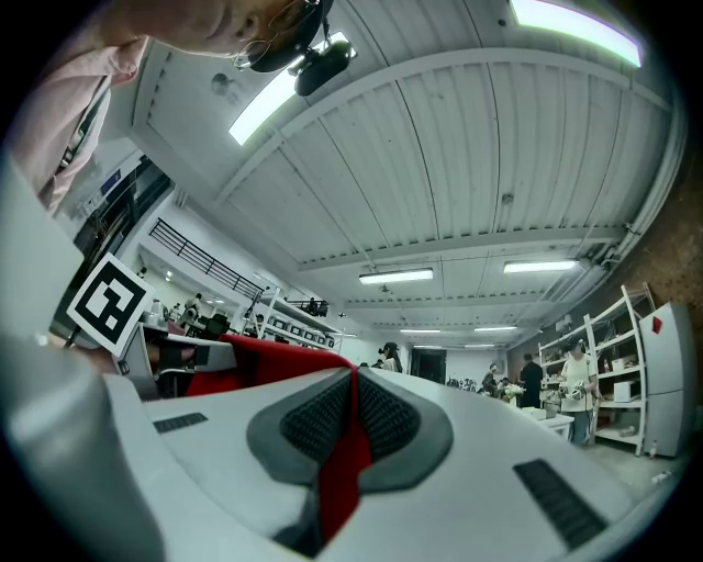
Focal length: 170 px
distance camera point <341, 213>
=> 2.11 m
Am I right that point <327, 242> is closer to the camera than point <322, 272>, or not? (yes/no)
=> Yes
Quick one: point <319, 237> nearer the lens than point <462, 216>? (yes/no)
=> No
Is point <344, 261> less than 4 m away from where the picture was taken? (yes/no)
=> Yes
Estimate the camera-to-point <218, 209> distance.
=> 2.25 m
